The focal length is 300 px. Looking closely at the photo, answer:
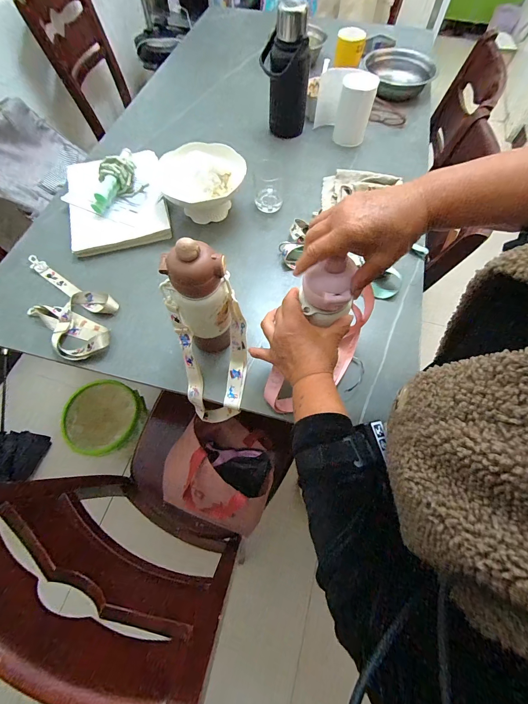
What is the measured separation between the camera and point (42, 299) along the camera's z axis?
1.988 feet

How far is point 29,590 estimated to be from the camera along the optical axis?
382 millimetres

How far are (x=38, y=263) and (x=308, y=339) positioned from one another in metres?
0.61

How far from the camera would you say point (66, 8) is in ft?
3.33

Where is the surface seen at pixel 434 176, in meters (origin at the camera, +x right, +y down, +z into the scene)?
(0.169, -0.174, 0.295)

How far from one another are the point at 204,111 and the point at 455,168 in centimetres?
85.4

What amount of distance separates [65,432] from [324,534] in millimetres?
993

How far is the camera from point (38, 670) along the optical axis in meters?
0.30

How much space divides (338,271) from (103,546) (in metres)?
0.58

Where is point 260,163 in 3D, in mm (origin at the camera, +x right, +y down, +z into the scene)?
(-8, -477, 755)

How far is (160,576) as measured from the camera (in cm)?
49.8

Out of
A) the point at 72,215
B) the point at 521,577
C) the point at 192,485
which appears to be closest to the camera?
the point at 521,577

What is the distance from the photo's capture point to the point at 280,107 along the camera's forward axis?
740mm

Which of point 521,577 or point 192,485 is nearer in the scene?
point 521,577

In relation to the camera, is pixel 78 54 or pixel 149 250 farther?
pixel 78 54

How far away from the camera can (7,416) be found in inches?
48.12

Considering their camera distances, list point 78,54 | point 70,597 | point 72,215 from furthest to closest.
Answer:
point 78,54
point 72,215
point 70,597

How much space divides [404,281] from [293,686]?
139.0cm

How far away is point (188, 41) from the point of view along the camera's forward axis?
1.02 meters

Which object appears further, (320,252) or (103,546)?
(103,546)

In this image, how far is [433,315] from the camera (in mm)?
1387

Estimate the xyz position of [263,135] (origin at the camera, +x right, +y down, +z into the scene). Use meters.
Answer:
(-0.001, -0.595, 0.817)

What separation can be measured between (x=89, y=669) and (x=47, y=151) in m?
1.33
